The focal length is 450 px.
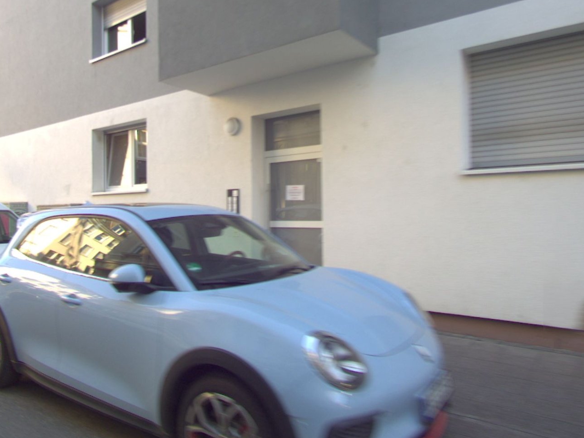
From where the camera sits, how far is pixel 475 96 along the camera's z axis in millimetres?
5346

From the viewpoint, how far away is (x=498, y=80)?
524 centimetres

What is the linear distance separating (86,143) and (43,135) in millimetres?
1868

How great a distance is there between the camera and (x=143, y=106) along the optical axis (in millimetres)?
7993

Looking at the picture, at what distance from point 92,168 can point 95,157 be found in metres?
0.23

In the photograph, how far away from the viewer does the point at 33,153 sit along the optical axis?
405 inches

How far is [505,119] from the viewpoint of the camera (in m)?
5.21

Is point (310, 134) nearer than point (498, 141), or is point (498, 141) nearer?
point (498, 141)

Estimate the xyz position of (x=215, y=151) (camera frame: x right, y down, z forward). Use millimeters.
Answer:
(-1234, -1044, 7089)

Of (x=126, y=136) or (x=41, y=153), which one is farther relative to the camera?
(x=41, y=153)

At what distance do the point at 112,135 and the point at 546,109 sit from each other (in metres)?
7.74

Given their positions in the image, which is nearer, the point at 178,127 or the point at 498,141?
the point at 498,141

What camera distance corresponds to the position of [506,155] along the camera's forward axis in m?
5.21

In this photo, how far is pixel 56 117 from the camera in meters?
9.64

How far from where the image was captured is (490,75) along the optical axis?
208 inches

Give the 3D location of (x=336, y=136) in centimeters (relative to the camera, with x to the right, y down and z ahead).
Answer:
(55, -104, 594)

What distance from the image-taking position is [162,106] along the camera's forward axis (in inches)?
305

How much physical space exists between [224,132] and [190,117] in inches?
33.0

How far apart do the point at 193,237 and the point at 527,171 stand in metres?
3.55

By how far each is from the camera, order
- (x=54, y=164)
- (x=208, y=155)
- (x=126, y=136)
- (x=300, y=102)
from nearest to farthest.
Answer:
(x=300, y=102) < (x=208, y=155) < (x=126, y=136) < (x=54, y=164)

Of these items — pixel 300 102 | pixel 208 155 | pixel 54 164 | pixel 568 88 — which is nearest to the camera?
pixel 568 88

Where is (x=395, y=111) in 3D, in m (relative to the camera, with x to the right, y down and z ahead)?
(1.20, -1.24, 5.55)

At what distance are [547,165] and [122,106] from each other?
22.7 ft
